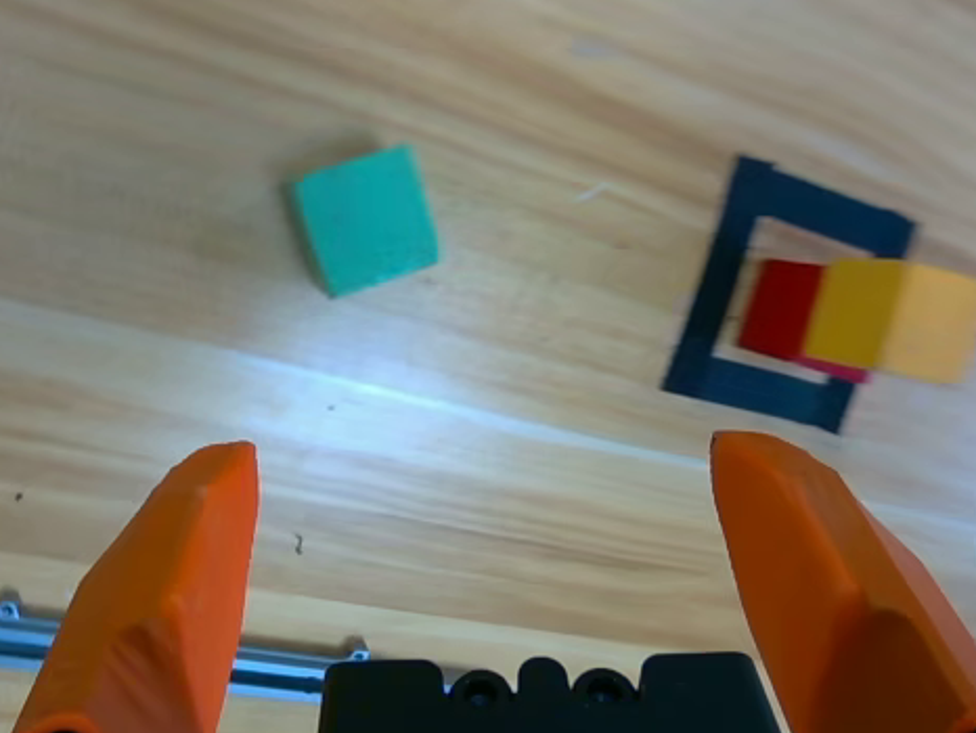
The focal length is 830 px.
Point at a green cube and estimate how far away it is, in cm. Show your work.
Pixel: (365, 218)
Opposite edges: (348, 161), (387, 278)
Apparent size = √((387 - 348)² + (278 - 161)²) = 123 px
True size ≈ 3.9 cm
Distance = focal length × true size / apparent size = 830 × 3.9 / 123 = 26.3 cm
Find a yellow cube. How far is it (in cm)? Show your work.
Pixel: (895, 317)
Opposite edges: (888, 371), (909, 262)
Apparent size = √((909 - 888)² + (371 - 262)²) = 111 px
True size ≈ 3.8 cm
Distance = focal length × true size / apparent size = 830 × 3.8 / 111 = 28.4 cm
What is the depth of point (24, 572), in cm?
30.5
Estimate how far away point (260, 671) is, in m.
0.325
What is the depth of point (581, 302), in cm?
33.7
